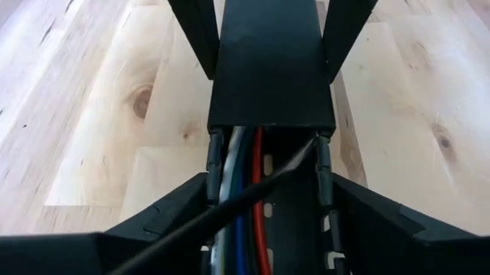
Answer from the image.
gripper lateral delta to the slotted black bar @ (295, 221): right: 1.2 cm
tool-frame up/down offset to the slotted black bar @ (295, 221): down: 2.0 cm
